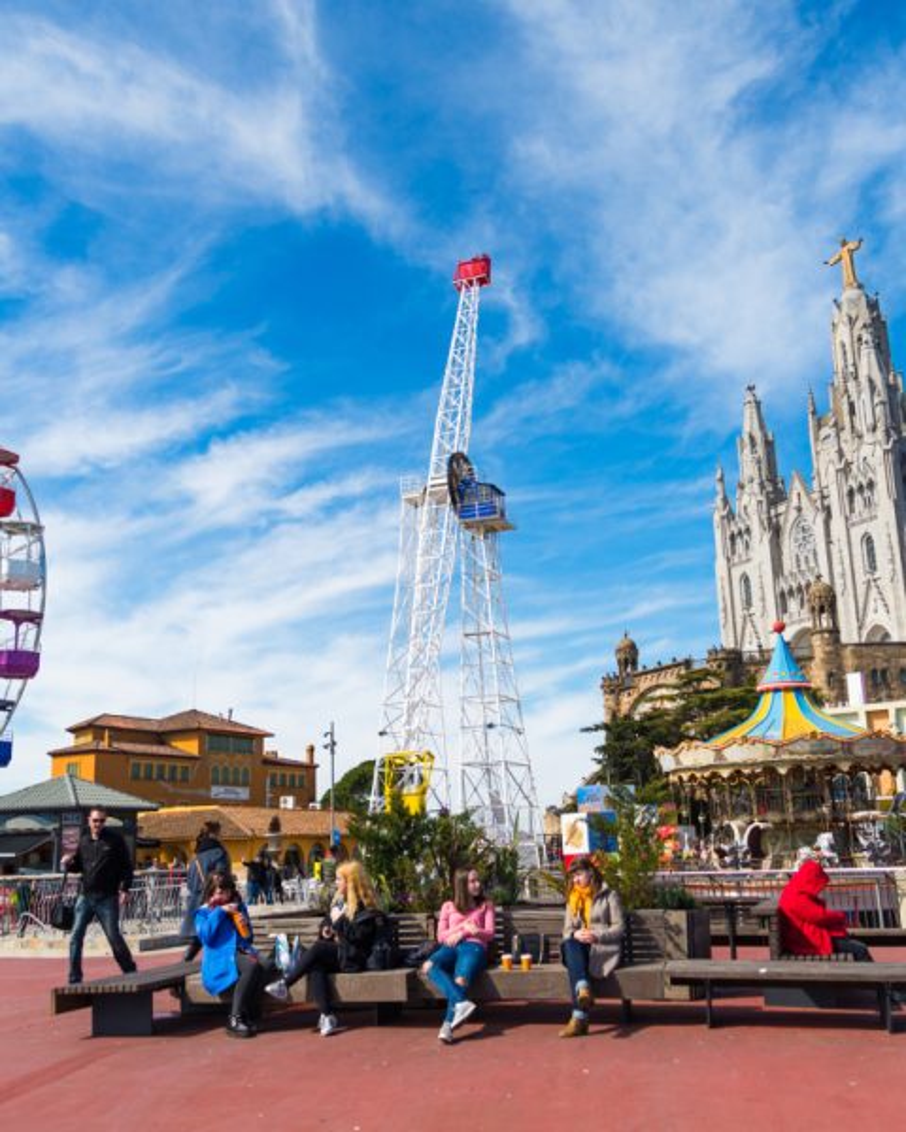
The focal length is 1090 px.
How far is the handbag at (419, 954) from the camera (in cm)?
833.6
